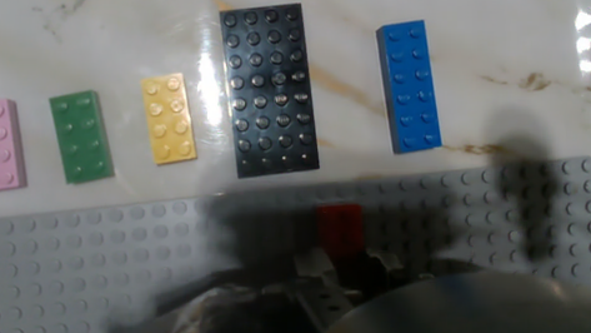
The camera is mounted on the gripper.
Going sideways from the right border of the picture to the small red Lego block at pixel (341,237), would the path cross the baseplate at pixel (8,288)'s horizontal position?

No.

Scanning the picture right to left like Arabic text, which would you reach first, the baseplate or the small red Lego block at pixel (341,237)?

The small red Lego block.

